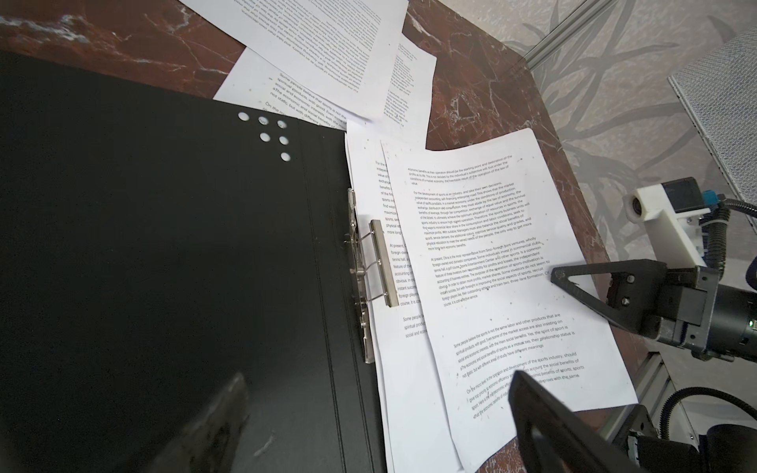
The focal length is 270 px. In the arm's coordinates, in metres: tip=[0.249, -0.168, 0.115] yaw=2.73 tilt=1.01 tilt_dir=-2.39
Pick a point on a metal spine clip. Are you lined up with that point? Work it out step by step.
Metal spine clip: pixel (358, 270)
Where the gripper would land if lowered vertically: (289, 379)
Error right in the image: about 0.045 m
Error up in the image: about 0.074 m
Image right, in the arm's axes = (cos(yaw), sin(yaw)) = (cos(2.73), sin(2.73)) = (-0.916, 0.400)
Image up, in the arm's axes = (-sin(yaw), cos(yaw)) = (-0.400, -0.916)
Move = error right * image right + error up * image up = 0.045 * (-0.916, 0.400) + 0.074 * (-0.400, -0.916) = (-0.071, -0.050) m
Goal = tip + move = (0.249, -0.168) + (-0.071, -0.050) = (0.178, -0.218) m
Distance to move = sqrt((-0.071)^2 + (-0.050)^2) = 0.087 m
Lined up (within 0.02 m)? 0.087 >= 0.02, so no
